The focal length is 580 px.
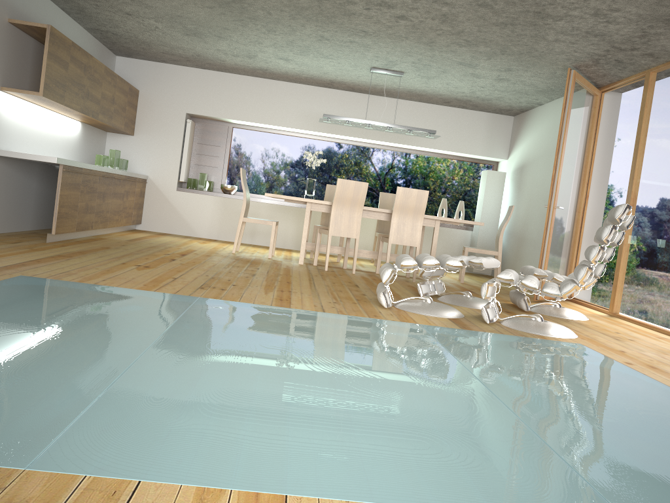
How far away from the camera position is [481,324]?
4.14 metres

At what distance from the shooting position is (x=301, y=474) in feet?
4.74

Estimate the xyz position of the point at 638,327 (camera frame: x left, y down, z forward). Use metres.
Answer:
(-2.68, 0.83, 5.13)

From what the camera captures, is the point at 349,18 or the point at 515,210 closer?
the point at 349,18

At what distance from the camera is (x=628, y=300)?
5558 millimetres

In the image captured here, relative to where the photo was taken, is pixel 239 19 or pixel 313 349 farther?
pixel 239 19

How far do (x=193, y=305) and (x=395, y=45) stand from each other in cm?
384

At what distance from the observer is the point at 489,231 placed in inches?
333

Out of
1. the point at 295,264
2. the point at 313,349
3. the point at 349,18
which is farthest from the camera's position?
the point at 295,264

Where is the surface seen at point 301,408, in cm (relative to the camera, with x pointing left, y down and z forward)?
(11, 58, 192)

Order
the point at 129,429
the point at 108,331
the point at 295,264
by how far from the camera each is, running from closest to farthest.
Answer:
the point at 129,429, the point at 108,331, the point at 295,264

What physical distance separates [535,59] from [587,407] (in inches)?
173

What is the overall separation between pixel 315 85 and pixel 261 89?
2.63ft

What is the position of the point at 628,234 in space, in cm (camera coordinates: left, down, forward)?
(-289, 1, 570)

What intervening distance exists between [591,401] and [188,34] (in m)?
5.88

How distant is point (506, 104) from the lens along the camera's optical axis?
8.07m

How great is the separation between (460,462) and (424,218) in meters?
5.13

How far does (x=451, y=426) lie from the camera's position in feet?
6.38

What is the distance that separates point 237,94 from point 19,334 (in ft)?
21.8

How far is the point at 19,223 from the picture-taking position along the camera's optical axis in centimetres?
606

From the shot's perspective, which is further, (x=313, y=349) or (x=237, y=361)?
(x=313, y=349)

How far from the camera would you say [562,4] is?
441cm

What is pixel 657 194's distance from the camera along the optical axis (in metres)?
5.32
